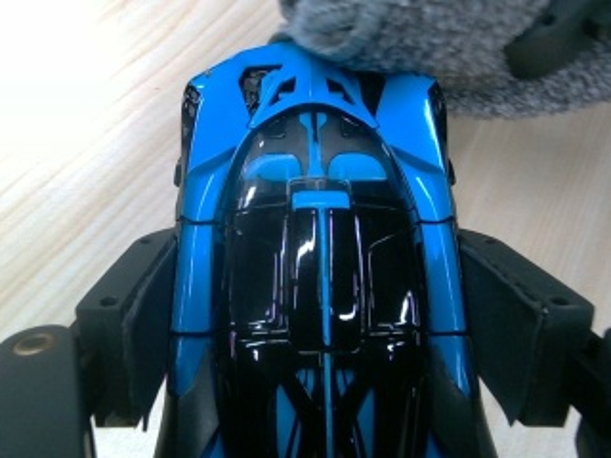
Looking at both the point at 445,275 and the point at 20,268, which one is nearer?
the point at 445,275

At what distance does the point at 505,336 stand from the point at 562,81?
0.097 meters

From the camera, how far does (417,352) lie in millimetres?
74

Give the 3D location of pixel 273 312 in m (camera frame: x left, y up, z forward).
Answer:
(0.006, -0.014, 0.071)

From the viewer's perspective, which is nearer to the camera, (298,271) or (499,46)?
(298,271)

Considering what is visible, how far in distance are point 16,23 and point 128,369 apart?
23.6cm

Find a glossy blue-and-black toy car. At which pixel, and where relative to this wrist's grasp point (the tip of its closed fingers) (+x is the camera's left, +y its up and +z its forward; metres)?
[317, 277], offset (-0.001, -0.002, -0.041)

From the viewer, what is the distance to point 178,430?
69 mm

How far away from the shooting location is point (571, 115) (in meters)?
0.225

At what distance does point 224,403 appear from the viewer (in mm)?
69

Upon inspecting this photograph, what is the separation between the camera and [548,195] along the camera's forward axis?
199 mm

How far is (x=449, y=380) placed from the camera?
0.247ft

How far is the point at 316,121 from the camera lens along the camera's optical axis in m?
0.089

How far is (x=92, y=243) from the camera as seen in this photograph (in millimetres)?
160

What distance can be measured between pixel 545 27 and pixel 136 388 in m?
0.127

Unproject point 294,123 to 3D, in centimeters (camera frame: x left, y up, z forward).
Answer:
(0.2, 2.3, 8.9)

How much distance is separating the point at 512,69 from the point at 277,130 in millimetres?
74

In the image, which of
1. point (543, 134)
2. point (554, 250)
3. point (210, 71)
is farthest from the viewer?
point (543, 134)
